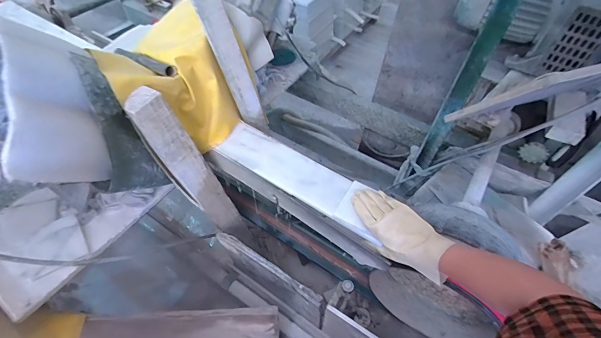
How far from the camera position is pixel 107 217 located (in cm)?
68.5

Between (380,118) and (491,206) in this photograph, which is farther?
(380,118)

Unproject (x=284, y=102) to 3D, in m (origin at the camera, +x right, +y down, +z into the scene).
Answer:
(-0.105, -0.428, 2.065)

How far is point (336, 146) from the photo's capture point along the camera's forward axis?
1607 mm

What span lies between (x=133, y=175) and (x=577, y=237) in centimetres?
165.2

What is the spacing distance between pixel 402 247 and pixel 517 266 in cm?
17.1

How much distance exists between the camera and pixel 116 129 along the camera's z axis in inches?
22.43

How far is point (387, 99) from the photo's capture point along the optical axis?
4.963 feet

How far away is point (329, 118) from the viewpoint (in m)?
1.95

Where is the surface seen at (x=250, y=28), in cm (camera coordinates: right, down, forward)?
(-11.9, -32.9, 75.0)

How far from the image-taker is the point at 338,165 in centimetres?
166.8

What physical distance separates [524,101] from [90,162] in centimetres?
111.9

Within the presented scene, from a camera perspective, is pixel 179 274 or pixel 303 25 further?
pixel 303 25

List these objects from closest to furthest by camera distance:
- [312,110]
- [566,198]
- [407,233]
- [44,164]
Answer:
[44,164] < [407,233] < [566,198] < [312,110]

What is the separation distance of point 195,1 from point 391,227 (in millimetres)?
574

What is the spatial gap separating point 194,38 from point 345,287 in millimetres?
708

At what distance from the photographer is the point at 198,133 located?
74.6 centimetres

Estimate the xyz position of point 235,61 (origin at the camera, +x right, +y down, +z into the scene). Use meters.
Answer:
(-0.152, -0.251, 0.746)

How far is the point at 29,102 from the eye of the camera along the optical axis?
1.404 feet

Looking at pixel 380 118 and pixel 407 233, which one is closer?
pixel 407 233

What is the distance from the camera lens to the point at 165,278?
1.32 meters

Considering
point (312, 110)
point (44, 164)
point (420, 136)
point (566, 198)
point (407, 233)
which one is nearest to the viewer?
point (44, 164)

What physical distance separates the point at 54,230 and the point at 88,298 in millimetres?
833
